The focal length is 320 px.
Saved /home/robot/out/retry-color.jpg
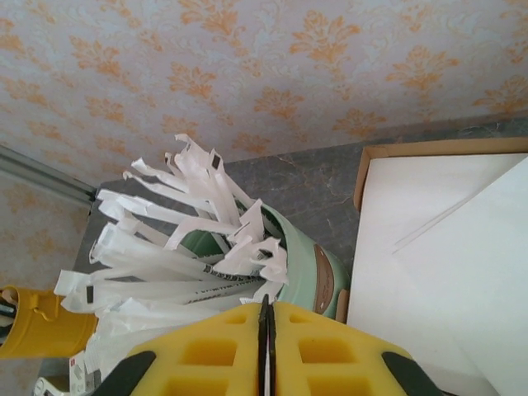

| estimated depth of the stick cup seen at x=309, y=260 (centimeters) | 24.1 |
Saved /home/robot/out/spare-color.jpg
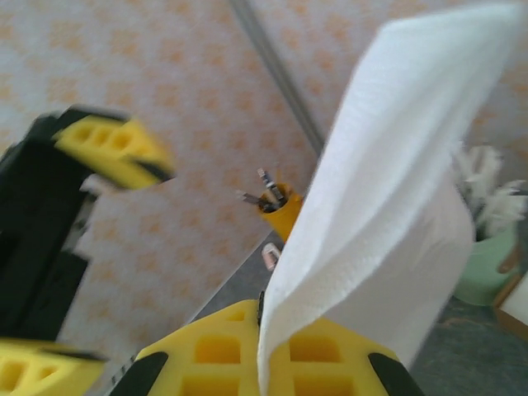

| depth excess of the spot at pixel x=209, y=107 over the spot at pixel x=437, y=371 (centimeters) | 29.2 |
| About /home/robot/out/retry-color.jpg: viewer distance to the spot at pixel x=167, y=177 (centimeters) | 20.0 |
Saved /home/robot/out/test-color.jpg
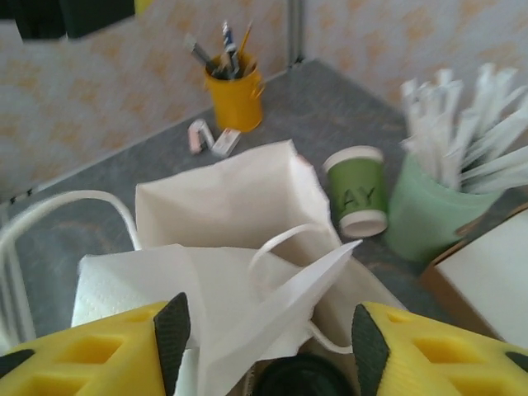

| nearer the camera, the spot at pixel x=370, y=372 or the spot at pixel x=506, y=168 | spot at pixel x=370, y=372 |
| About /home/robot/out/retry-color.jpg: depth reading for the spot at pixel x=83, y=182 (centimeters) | 64.8 |
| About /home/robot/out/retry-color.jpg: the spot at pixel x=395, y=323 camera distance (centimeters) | 26.8 |
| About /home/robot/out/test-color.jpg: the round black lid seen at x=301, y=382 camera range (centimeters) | 26.6 |
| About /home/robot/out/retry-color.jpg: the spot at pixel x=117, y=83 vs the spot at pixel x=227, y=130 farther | spot at pixel x=227, y=130 |
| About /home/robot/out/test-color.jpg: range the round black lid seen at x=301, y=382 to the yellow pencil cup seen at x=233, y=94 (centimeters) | 44.5 |
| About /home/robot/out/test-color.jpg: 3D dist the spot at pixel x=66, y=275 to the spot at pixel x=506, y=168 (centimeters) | 56.8 |
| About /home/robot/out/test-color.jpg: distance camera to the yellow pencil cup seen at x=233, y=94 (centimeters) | 55.3 |
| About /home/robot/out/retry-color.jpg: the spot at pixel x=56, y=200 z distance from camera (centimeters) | 63.2 |
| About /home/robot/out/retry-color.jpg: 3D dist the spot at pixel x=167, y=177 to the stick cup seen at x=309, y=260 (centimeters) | 11.8 |
